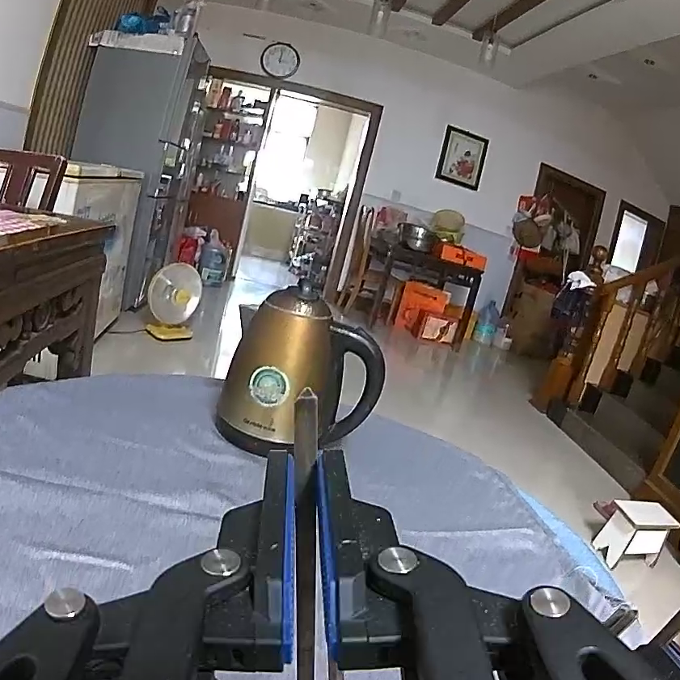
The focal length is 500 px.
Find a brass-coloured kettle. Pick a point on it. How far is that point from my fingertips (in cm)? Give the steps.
Where the fingertips would meet: at (295, 466), depth ≈ 13.1 cm
Brass-coloured kettle: at (290, 348), depth ≈ 62.4 cm
Ahead = object depth - fingertip depth = 62.4 - 13.1 = 49.3 cm
Right of the fingertips ≈ -0.7 cm
Down from the fingertips ≈ -2.0 cm
Total distance = √(ahead² + right² + down²) = √(49.3² + (-0.7)² + (-2.0)²) = 49.3 cm
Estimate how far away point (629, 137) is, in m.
4.38
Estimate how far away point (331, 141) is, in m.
4.58
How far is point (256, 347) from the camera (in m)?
0.64
